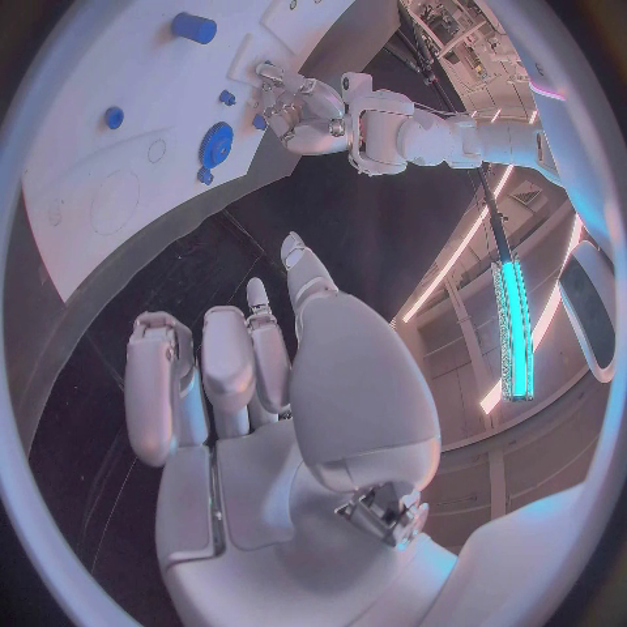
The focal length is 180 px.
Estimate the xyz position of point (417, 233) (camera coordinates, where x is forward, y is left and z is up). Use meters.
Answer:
(1.040, -0.764, 0.446)

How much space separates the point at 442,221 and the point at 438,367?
2088mm

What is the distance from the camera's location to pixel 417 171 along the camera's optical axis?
84.0cm

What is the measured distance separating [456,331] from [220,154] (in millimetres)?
3198

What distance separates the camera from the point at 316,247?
1.07 m

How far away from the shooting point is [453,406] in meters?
1.90

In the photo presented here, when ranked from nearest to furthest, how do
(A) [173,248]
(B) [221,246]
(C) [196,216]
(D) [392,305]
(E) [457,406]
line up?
1. (C) [196,216]
2. (A) [173,248]
3. (B) [221,246]
4. (D) [392,305]
5. (E) [457,406]

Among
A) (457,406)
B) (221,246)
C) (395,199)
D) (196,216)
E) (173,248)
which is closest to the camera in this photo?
(196,216)

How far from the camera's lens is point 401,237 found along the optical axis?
1056 mm

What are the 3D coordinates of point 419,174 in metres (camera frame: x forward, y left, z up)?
(0.848, -0.711, 0.704)

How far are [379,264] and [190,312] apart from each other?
45.42 inches

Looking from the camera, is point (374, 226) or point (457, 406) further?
point (457, 406)

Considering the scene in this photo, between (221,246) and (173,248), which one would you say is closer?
(173,248)

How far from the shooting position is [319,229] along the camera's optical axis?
1.03m

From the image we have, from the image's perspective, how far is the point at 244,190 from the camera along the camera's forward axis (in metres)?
0.42

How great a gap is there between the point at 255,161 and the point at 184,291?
54.1 centimetres

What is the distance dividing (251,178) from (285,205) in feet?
1.91

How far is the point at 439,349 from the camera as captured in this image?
228.4 cm

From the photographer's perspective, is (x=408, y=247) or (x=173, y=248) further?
(x=408, y=247)

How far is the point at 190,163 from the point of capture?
0.18 m

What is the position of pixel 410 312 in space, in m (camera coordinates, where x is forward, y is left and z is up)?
(2.251, -1.466, 0.004)

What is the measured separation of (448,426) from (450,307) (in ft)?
4.82

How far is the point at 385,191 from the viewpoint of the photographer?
920 mm
